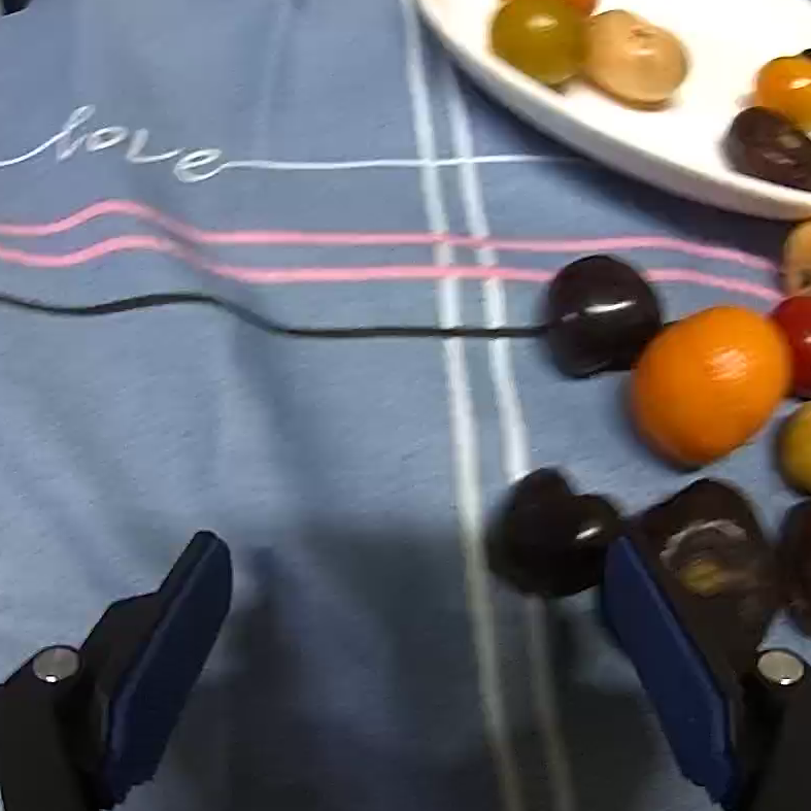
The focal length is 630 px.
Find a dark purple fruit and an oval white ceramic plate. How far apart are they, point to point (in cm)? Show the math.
Dark purple fruit: pixel (602, 316), depth ~ 16.5 cm
Oval white ceramic plate: pixel (728, 9), depth ~ 29.1 cm
Offset across the image ~ 23.6 cm
Depth offset = 29.1 - 16.5 = 12.6 cm
Distance = sqrt(offset across the image**2 + depth offset**2) = sqrt(23.6**2 + 12.6**2) = 26.8 cm
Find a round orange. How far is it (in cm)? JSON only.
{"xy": [711, 376], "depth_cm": 14.0}
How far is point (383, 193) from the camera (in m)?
0.208
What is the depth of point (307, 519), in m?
0.149
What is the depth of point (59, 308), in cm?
17.0
